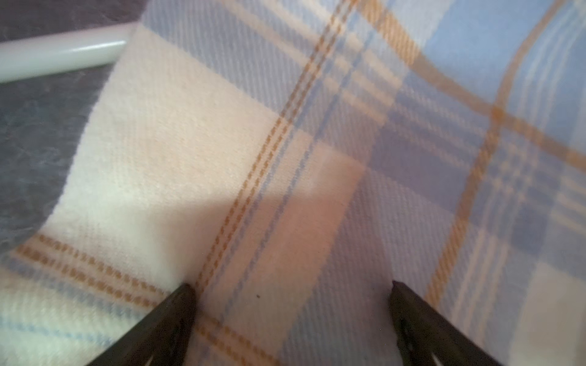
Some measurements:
horizontal and vertical fingertip correction for the scarf at pixel (316,159): 0.5 in right, then 2.0 in up
the scarf at pixel (316,159) depth along approach from fingertips: 1.2 in
